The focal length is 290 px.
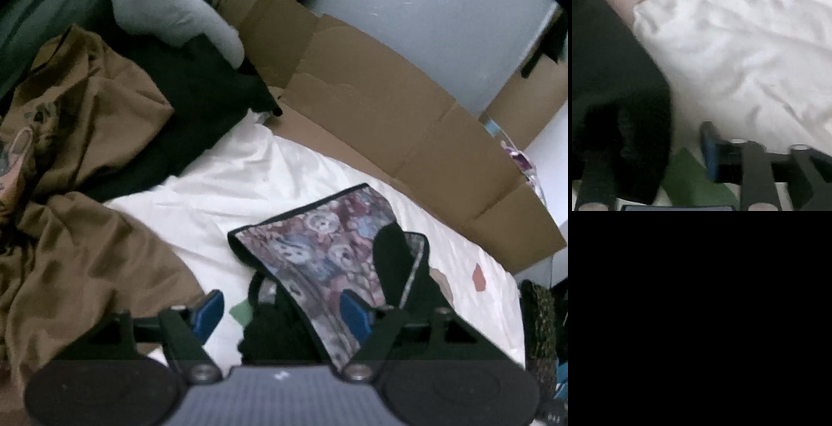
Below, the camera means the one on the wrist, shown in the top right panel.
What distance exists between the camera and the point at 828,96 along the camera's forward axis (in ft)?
0.723

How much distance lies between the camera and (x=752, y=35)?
0.257 metres

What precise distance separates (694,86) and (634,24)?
9.8cm

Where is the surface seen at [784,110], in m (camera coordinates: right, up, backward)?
(0.065, -0.005, -0.222)

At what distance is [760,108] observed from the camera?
8.93 inches

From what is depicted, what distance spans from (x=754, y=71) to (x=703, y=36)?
61 mm

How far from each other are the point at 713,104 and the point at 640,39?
0.332 feet

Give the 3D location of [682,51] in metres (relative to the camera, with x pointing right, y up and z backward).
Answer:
(-0.018, 0.049, -0.262)

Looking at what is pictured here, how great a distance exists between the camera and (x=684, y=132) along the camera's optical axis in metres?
0.231

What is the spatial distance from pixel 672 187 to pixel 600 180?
0.482ft

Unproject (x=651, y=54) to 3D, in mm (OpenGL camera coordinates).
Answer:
(-47, 48, -266)

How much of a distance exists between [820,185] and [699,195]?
0.483 feet

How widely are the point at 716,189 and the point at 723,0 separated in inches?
7.18

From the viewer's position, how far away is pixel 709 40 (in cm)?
26.2

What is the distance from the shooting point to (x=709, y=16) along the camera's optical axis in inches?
10.75

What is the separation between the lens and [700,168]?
215 mm

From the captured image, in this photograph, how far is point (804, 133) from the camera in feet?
0.691

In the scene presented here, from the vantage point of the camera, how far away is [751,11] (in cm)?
26.8
